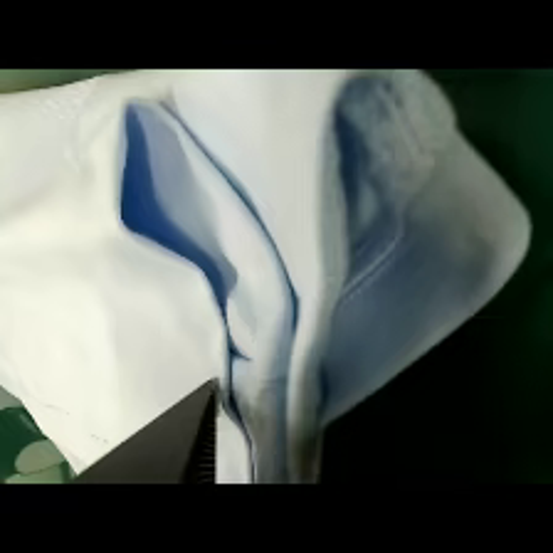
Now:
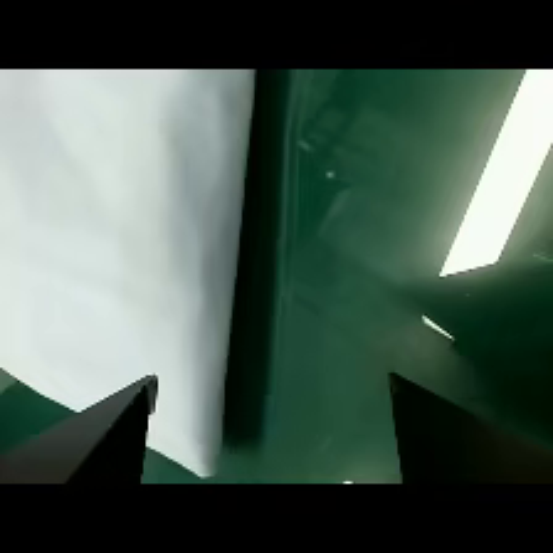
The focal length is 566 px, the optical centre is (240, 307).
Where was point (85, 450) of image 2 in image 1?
on the gripper
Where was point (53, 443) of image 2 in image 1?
on the gripper
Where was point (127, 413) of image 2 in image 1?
on the gripper
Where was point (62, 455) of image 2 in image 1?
on the gripper
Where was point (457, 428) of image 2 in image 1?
on the gripper
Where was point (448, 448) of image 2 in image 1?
on the gripper
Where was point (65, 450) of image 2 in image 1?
on the gripper
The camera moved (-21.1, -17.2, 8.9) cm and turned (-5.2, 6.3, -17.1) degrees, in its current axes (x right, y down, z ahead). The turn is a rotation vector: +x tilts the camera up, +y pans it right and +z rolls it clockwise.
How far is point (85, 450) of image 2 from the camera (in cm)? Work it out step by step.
Match in image 1: it moves with the camera, so can't triangulate
Depth by eye ≈ 12.1 cm
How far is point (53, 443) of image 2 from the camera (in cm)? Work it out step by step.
Match in image 1: it moves with the camera, so can't triangulate
Depth by eye ≈ 12.2 cm
